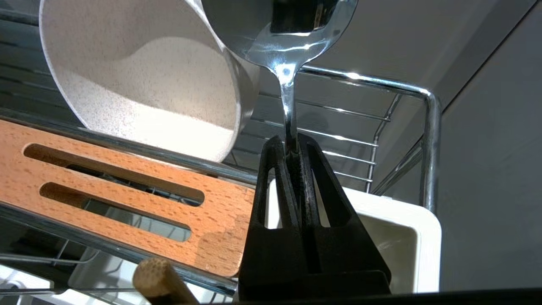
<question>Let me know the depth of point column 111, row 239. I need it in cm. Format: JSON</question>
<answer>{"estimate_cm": 14.5}</answer>
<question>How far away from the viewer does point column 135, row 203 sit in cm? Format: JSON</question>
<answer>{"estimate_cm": 15.3}</answer>
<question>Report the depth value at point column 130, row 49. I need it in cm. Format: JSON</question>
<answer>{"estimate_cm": 18.2}</answer>
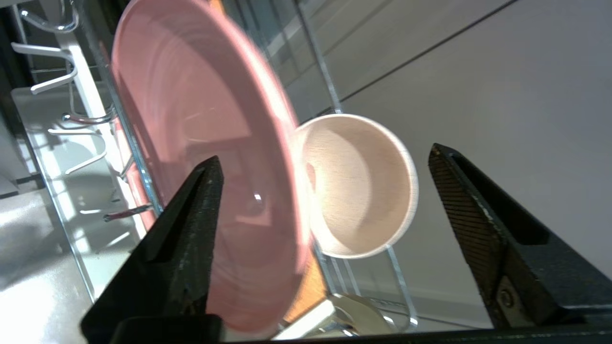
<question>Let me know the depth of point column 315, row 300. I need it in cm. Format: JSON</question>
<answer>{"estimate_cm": 25.3}</answer>
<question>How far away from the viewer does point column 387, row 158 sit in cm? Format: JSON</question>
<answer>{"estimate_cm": 26.1}</answer>
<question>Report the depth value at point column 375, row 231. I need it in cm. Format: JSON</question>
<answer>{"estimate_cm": 26.3}</answer>
